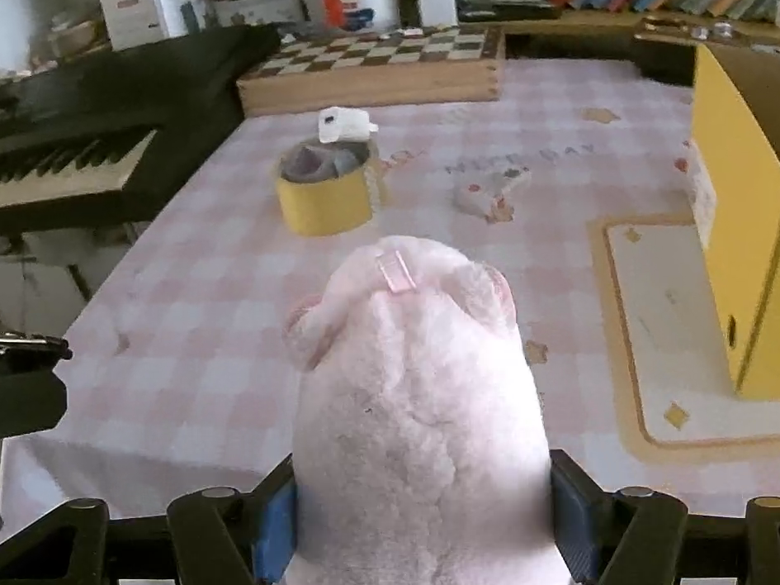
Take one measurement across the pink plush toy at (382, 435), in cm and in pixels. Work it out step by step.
Real size ~ 4.9 cm
Edge pixels: (293, 435), (546, 435)
Size in pixels = 546 - 293 = 253 px
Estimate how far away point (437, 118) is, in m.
0.582
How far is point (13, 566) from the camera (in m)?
0.062
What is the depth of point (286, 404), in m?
0.321
